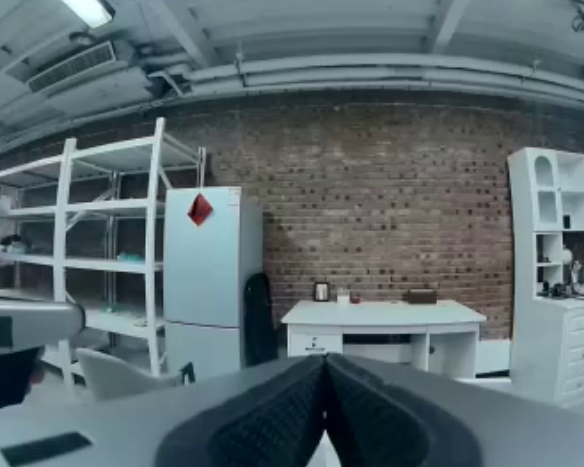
Prompt: What's the camera depth reading for the surface at (256, 276)? Measure in feet.
Response: 5.8

Prompt: I need to know if the surface at (542, 34) is closer than 10 ft to the camera. Yes or no?
Response: Yes

Prompt: Can you tell how far the surface at (398, 174) is from the camera? Measure in feet.
Response: 6.4

Prompt: What is the true 3D distance from the surface at (505, 128) to the surface at (217, 59)? Measure in feet.
Response: 8.5

